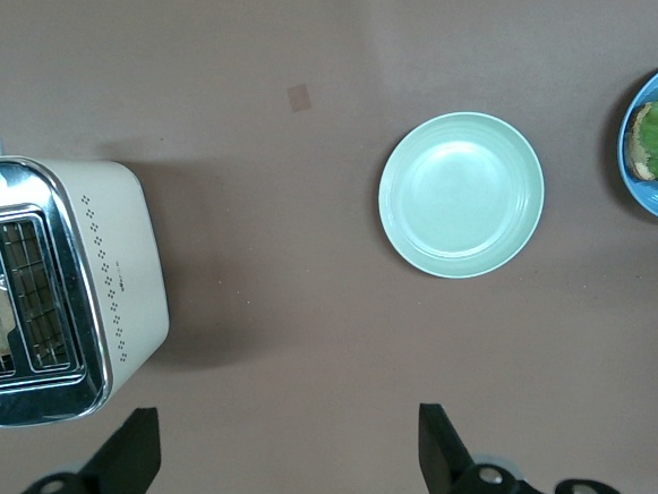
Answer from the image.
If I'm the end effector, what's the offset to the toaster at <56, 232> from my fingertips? left by 21.9 cm; up by 5.8 cm; forward by 22.0 cm
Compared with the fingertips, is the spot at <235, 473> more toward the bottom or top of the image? bottom
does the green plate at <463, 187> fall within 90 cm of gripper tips yes
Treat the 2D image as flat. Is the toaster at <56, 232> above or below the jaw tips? above
